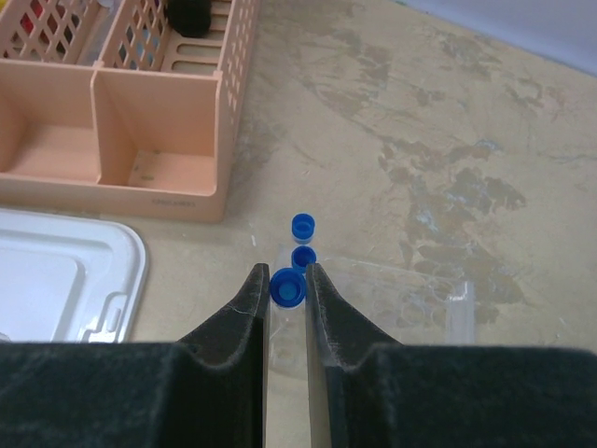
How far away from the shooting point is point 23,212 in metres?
0.30

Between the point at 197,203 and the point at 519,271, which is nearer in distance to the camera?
the point at 197,203

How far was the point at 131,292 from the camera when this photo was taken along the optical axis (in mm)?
276

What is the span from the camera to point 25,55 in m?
0.31

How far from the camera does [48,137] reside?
1.021 ft

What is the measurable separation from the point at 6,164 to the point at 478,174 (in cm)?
37.4

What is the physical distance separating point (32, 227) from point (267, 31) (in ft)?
0.94

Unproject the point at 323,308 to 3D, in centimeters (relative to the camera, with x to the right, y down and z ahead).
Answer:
(0.6, 2.1, 9.9)

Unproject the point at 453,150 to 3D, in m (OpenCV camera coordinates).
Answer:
(0.137, -0.064, 0.359)

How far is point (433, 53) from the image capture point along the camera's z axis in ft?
1.36

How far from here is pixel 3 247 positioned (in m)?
0.28

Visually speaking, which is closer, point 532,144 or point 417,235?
point 417,235

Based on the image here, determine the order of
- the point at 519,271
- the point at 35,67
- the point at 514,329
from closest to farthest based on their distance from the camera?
the point at 35,67
the point at 514,329
the point at 519,271

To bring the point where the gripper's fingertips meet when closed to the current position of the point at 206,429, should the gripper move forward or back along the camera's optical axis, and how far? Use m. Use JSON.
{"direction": "back", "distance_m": 0.101}

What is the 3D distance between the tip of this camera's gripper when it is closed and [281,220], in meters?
0.17

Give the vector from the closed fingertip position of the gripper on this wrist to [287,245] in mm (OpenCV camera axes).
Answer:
(-5, -2, 160)

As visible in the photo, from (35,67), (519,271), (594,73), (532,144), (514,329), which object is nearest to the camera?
(35,67)

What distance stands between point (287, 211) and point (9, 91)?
21.8 centimetres

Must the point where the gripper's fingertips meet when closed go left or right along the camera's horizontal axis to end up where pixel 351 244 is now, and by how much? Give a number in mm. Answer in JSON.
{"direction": "right", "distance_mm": 44}

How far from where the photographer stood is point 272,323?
0.927ft

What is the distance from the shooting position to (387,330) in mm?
284

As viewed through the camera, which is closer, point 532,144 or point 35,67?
point 35,67

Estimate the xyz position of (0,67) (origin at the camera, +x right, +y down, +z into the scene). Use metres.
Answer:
(-0.198, -0.104, 0.265)

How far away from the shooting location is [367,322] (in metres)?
0.09

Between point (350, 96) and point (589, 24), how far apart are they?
251 mm

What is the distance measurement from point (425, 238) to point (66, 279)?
10.40 inches

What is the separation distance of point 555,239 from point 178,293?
29.6 centimetres
